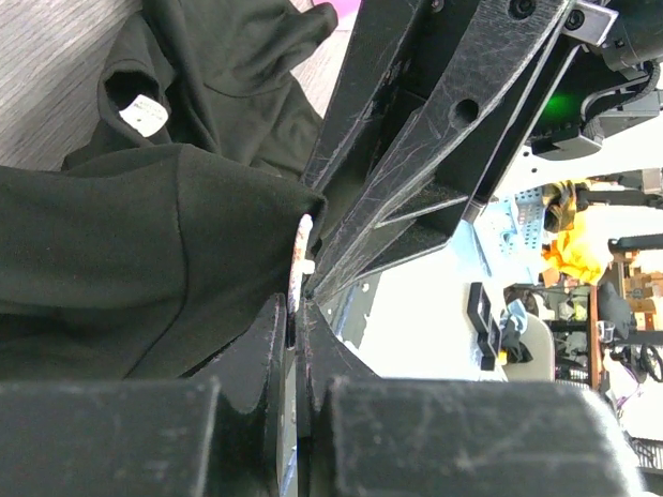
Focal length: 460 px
[request] How far away does the surface at column 423, row 131 sit from the point where this was shot?
[reply] roughly 14.9cm
[request] How far away does the surface at column 469, row 454 sit from the point where this was shot?
[reply] roughly 3.2cm
[request] How far away does the surface at column 17, row 89 sit from the point where this was shot?
[reply] roughly 24.5cm
[request] How far away does the surface at column 624, row 351 sit from the point where this was shot?
[reply] roughly 354.9cm
[request] How far away does the surface at column 58, row 147 sit from the point where this was shot?
[reply] roughly 26.1cm
[request] How far away does the surface at column 395, row 317 sit from the point where this was shot?
[reply] roughly 61.6cm
[request] depth of the surface at column 194, row 202
[reply] roughly 15.6cm
[request] In the actual world, the surface at column 624, row 351 is how far from the surface at column 17, row 89?
[reply] roughly 413.1cm
